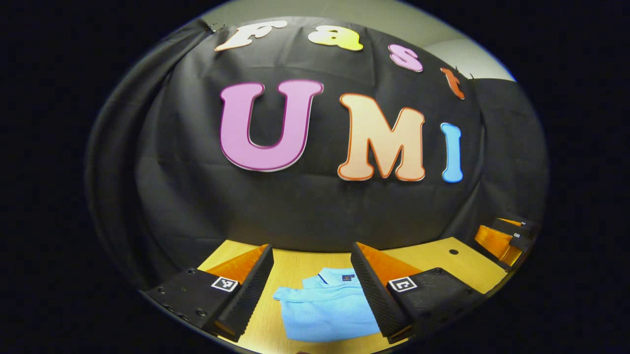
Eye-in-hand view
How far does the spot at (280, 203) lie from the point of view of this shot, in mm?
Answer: 442 millimeters, roughly.
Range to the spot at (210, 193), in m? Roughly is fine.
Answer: 0.42 meters or so.
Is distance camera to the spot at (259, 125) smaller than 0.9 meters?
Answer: yes
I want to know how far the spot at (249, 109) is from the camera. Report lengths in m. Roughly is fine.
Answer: I'd say 0.37 meters.
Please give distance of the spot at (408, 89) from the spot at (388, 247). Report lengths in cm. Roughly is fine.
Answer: About 69 centimeters.
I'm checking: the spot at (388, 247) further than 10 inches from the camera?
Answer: yes
